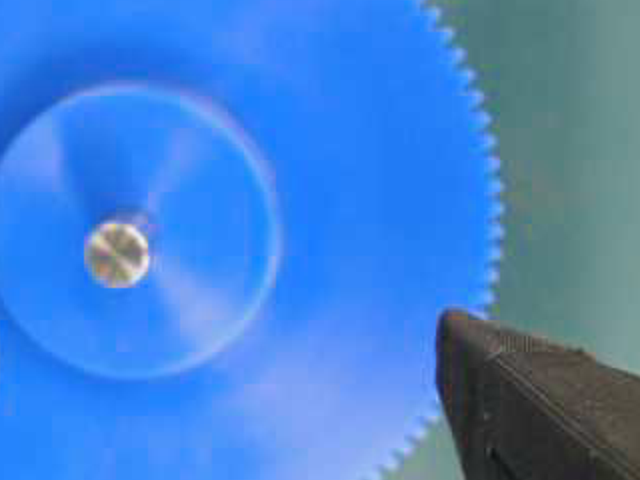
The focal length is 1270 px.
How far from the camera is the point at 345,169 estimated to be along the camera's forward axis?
0.836 feet

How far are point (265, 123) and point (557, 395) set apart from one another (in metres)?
0.140

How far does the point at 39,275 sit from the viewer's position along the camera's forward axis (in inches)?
9.86

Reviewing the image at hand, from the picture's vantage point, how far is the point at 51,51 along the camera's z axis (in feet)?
0.822

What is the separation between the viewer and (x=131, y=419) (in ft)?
0.864

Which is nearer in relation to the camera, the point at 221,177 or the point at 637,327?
the point at 221,177

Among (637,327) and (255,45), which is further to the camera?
(637,327)

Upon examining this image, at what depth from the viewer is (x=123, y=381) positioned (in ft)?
0.855

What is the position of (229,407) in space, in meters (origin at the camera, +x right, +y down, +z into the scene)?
(-0.019, 0.035, 0.263)

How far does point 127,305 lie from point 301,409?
0.141 ft

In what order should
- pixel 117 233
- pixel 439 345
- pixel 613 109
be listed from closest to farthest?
1. pixel 439 345
2. pixel 117 233
3. pixel 613 109

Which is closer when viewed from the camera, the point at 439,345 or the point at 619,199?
the point at 439,345

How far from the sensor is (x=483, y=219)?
0.843ft

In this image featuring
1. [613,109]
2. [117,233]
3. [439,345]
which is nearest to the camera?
[439,345]

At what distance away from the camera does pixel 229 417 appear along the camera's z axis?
10.39 inches

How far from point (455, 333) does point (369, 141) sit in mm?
107

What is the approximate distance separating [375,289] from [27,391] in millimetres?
75

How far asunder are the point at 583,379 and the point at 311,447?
14.4 centimetres

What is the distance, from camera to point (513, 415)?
0.424ft

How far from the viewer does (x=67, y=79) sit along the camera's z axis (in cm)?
25.1

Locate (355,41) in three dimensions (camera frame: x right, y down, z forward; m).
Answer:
(0.007, -0.039, 0.251)

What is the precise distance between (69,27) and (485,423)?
143 mm

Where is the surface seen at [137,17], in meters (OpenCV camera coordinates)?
(-0.036, -0.044, 0.250)
